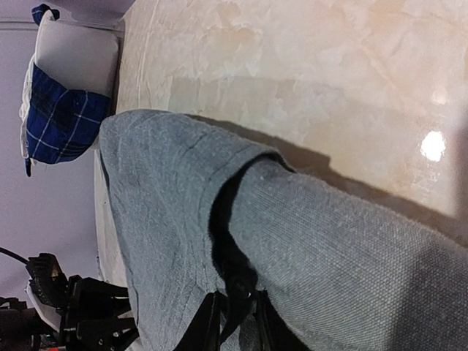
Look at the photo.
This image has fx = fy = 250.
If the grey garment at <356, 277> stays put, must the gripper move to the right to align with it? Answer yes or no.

yes

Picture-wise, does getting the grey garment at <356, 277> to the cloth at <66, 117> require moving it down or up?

up

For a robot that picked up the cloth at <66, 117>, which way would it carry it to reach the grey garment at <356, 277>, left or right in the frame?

right

